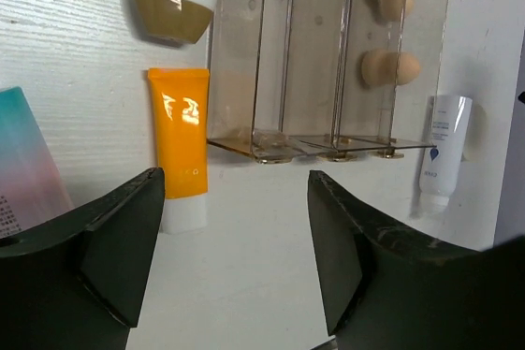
The arm nudges the white tube at (440, 167) directly toward the orange tube at (178, 90). In which image direction does the white tube at (440, 167) move, right or left?
left
If this image were mirrored top-to-bottom, would the orange tube at (178, 90) then be to the right or left of the white tube at (440, 167)?
left
